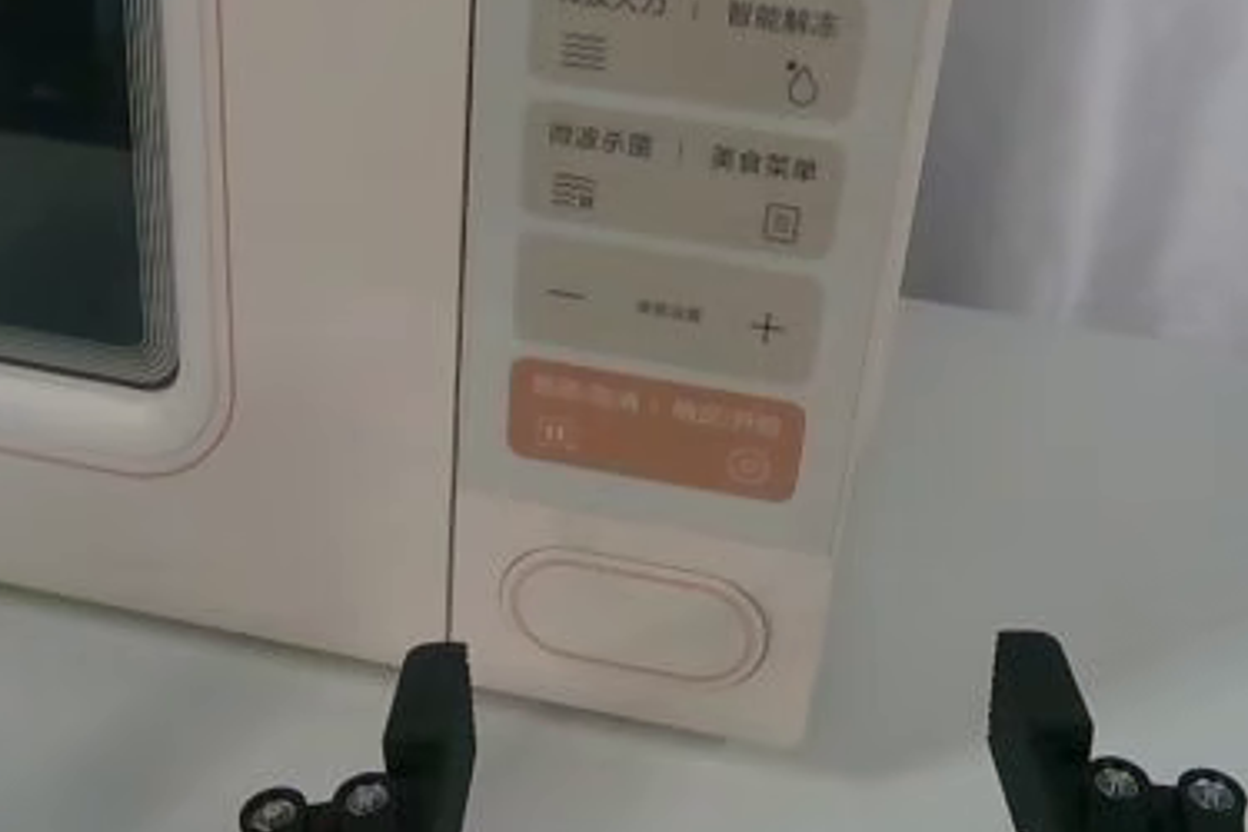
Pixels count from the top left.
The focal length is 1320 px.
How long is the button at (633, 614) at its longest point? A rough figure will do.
roughly 6cm
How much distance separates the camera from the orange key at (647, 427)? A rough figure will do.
roughly 26cm
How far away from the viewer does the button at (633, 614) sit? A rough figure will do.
roughly 28cm
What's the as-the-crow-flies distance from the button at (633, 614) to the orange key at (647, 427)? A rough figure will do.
roughly 5cm
